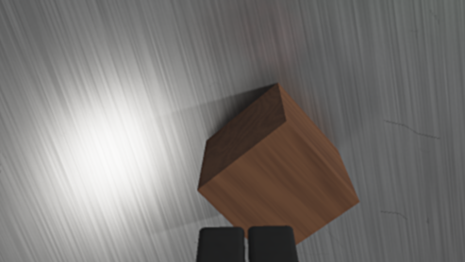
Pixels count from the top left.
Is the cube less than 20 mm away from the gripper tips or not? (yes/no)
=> no
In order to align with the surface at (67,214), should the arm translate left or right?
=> left
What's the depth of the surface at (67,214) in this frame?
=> 199 mm
